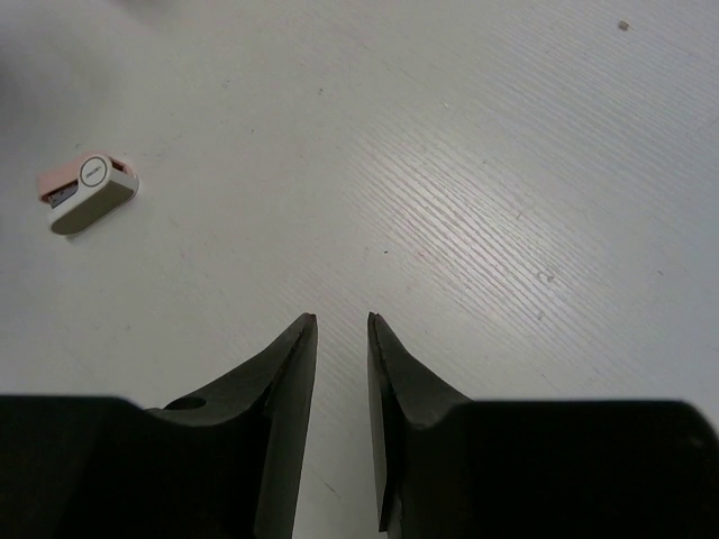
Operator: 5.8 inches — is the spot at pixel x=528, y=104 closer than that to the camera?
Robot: Nope.
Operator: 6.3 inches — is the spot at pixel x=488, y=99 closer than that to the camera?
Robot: Nope.
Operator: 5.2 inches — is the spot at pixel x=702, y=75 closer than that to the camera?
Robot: Nope.
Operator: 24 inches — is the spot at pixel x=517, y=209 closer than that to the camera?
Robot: Yep.
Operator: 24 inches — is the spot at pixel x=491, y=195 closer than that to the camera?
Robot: Yep.
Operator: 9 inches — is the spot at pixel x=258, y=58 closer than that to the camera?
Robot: Nope.
